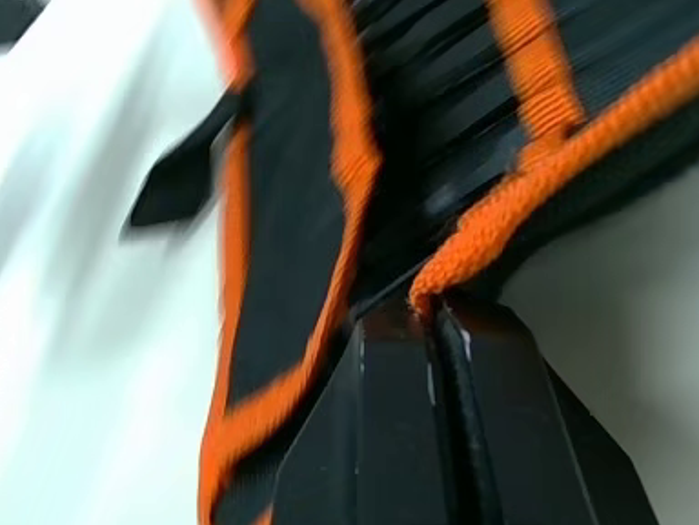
Point (370, 39) is at a depth of 167 millimeters.
The range from the camera to point (124, 316) is 222 millimeters.
Seen from the camera, of point (11, 194) and point (68, 308) the further one is point (11, 194).
Measured from the camera, point (166, 188) is 210 millimeters away.
